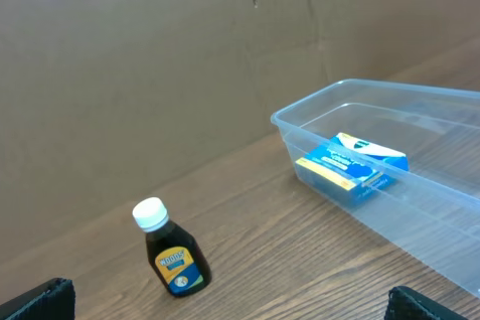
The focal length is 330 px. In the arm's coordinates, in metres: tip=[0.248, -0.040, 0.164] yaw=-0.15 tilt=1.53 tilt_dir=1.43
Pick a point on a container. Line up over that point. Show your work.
Container: at (462, 211)
Going straight down, the gripper lands: below the image
Gap right in the image ≈ 0.126 m
Gap up in the image ≈ 0.104 m
Image right, in the arm's axes = (cos(yaw), sin(yaw)) = (cos(-0.15), sin(-0.15)) = (0.989, -0.149)
Image up, in the arm's axes = (-sin(yaw), cos(yaw)) = (0.149, 0.989)
Move = gap right · image right + gap up · image up = 0.126 · (0.989, -0.149) + 0.104 · (0.149, 0.989) = (0.140, 0.084) m
Goal = tip + move = (0.248, -0.040) + (0.140, 0.084) = (0.388, 0.044) m
Length of the move = √(0.140² + 0.084²) = 0.163 m
Lined up already (within 0.02 m)? 0.163 ≥ 0.02, so no
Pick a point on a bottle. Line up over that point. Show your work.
Bottle: at (178, 262)
Going straight down, the gripper lands: below the image
Gap right in the image ≈ -0.099 m
Gap up in the image ≈ 0.180 m
Image right, in the arm's axes = (cos(yaw), sin(yaw)) = (cos(-0.15), sin(-0.15)) = (0.989, -0.149)
Image up, in the arm's axes = (-sin(yaw), cos(yaw)) = (0.149, 0.989)
Move = gap right · image right + gap up · image up = -0.099 · (0.989, -0.149) + 0.180 · (0.149, 0.989) = (-0.071, 0.193) m
Goal = tip + move = (0.248, -0.040) + (-0.071, 0.193) = (0.177, 0.153) m
Length of the move = √((-0.071)² + 0.193²) = 0.206 m
Lined up already (within 0.02 m)? 0.206 ≥ 0.02, so no
